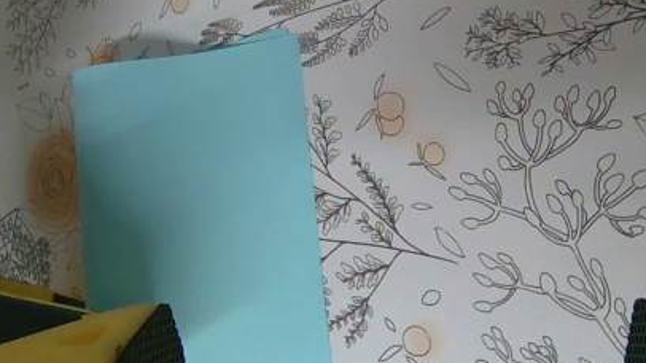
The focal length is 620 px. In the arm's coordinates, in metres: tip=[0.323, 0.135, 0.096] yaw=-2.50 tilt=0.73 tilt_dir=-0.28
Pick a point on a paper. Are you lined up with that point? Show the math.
Paper: pixel (194, 222)
Going straight down, the gripper lands at: (550, 258)
Error right in the picture: about -0.125 m
Error up in the picture: about 0.007 m
Picture right, in the arm's axes = (cos(yaw), sin(yaw)) = (cos(-2.50), sin(-2.50)) = (-0.801, -0.598)
Picture up, in the arm's axes = (-sin(yaw), cos(yaw)) = (0.598, -0.801)
Move = error right * picture right + error up * picture up = -0.125 * (-0.801, -0.598) + 0.007 * (0.598, -0.801) = (0.104, 0.069) m
Goal = tip + move = (0.323, 0.135) + (0.104, 0.069) = (0.427, 0.204) m
Distance to move = sqrt(0.104^2 + 0.069^2) = 0.125 m
Lined up (within 0.02 m)? 0.125 >= 0.02, so no
